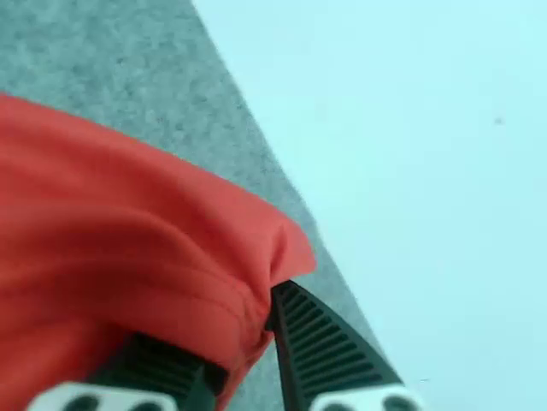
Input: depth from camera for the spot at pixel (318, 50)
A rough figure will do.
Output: roughly 21 centimetres
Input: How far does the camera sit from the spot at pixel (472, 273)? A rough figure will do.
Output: roughly 27 centimetres
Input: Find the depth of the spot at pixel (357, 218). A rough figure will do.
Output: roughly 27 centimetres
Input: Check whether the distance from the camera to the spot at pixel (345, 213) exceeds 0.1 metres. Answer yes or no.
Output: yes
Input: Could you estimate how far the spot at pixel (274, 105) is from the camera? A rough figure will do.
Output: roughly 24 centimetres
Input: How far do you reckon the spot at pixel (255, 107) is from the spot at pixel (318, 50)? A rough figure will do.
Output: roughly 5 centimetres
